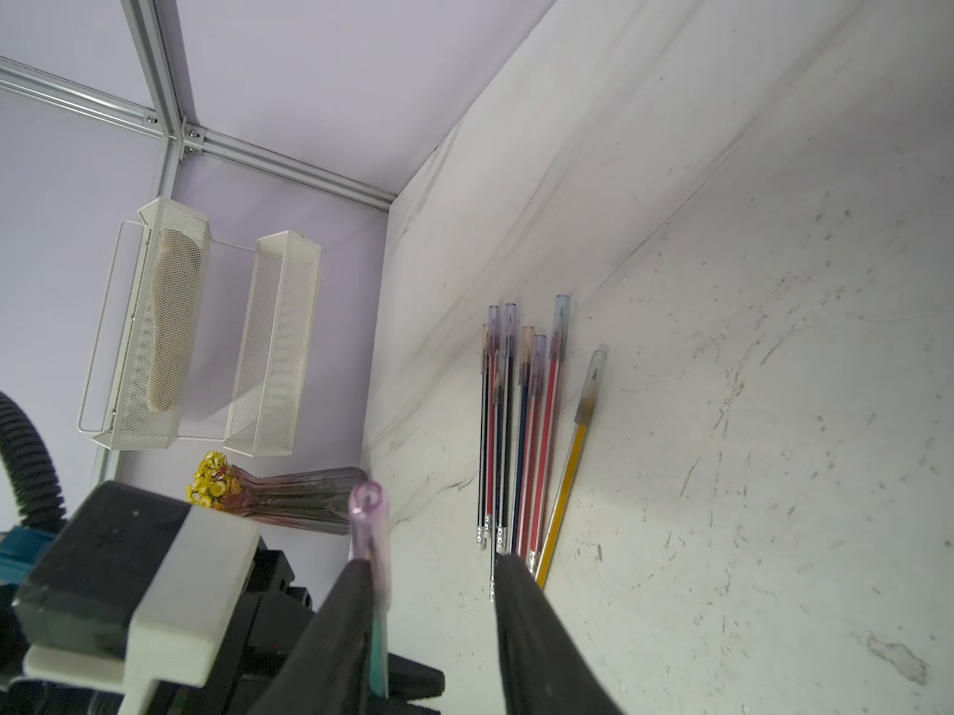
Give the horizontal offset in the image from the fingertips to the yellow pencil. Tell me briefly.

Something like 11 centimetres to the right.

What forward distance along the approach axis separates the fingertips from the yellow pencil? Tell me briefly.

Roughly 17 centimetres.

